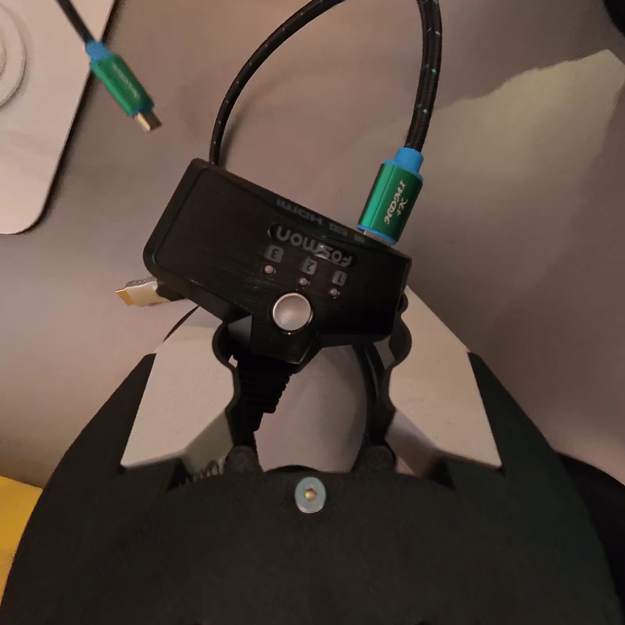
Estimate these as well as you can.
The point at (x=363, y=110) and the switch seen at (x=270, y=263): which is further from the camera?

The point at (x=363, y=110).

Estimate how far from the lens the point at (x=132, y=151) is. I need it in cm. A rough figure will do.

About 20 cm.

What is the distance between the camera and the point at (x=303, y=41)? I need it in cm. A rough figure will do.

About 20 cm.

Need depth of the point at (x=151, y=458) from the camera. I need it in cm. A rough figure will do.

About 6 cm.

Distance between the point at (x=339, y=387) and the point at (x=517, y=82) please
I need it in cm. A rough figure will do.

About 26 cm.

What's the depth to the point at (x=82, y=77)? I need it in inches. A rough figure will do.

About 8 in.

